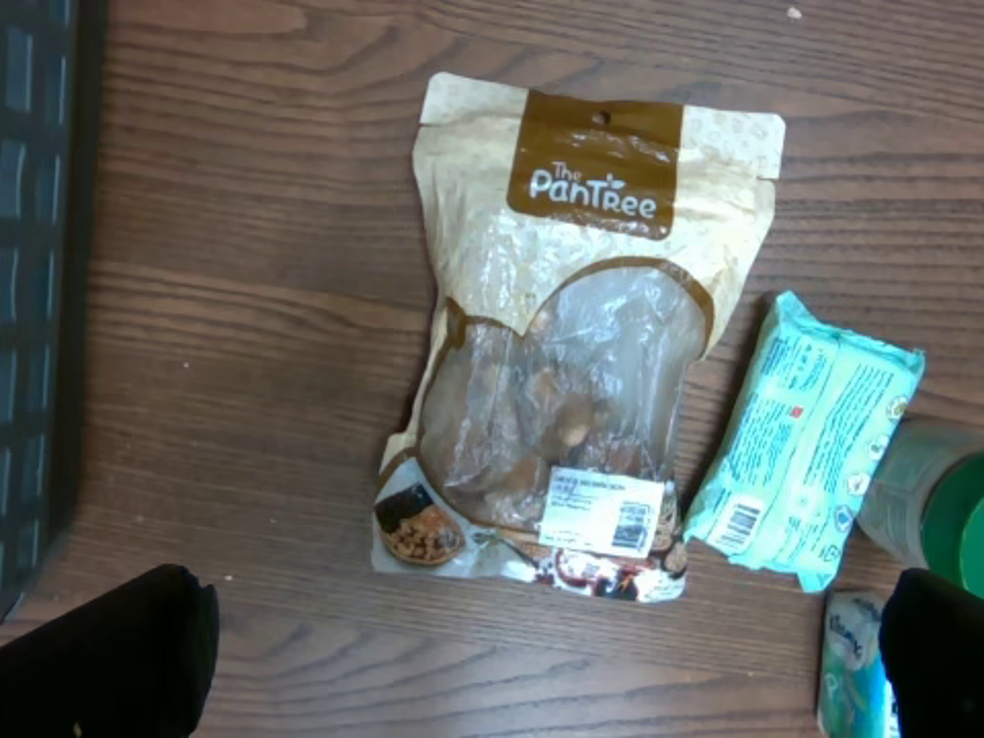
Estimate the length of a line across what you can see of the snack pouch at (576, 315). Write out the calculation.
Actual span ≈ 21.5 cm
Edge pixels: (543, 580), (603, 103)
Apparent span = √((603 − 543)² + (580 − 103)²) = 481 px
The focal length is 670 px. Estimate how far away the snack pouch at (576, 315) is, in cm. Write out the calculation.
Depth = focal length × actual span / apparent span = 670 × 21.5 / 481 = 29.9 cm
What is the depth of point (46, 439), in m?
0.265
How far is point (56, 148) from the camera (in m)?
0.250
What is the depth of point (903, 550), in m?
0.281
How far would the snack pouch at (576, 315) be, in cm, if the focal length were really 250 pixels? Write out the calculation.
Depth = focal length × actual span / apparent span = 250 × 21.5 / 481 = 11.2 cm
